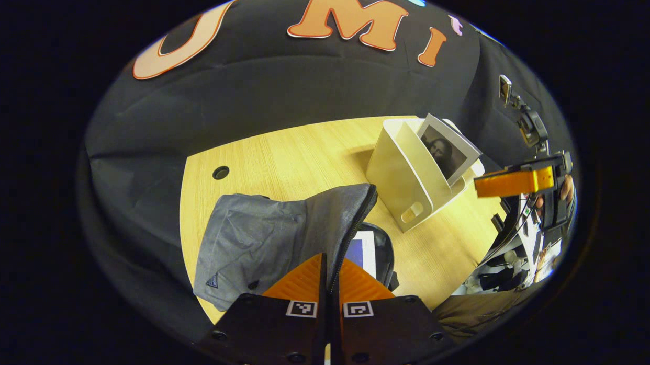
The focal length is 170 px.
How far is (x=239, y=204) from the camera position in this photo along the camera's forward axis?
1.123ft

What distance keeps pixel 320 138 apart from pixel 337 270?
0.526 m

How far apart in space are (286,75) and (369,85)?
1.009 ft

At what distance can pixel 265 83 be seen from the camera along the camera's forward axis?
1.242 feet

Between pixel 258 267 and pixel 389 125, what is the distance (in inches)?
17.82

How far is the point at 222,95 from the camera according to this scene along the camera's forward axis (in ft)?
1.133

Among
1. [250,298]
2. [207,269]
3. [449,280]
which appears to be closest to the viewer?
[250,298]

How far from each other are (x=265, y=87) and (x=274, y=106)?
8.8 centimetres

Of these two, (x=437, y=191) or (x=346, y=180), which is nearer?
(x=437, y=191)

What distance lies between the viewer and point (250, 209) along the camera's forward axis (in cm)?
33.5

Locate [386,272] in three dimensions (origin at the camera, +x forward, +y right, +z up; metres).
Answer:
(0.256, 0.116, -0.190)

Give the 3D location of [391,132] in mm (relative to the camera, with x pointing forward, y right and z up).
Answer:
(389, 171, 147)

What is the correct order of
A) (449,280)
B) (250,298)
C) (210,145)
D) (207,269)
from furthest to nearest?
(210,145), (449,280), (207,269), (250,298)

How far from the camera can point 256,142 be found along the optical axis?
529 millimetres

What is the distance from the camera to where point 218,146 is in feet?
1.642

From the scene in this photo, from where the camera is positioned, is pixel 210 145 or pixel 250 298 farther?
pixel 210 145

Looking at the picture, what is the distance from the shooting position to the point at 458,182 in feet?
1.074

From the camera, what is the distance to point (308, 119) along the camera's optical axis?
1.919ft

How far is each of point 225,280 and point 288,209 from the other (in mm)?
217

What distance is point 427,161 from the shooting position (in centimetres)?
34.8

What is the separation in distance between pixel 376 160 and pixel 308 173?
0.619ft

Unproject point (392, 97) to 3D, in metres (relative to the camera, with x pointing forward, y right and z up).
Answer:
(0.605, 0.294, 0.431)

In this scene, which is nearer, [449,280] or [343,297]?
[343,297]
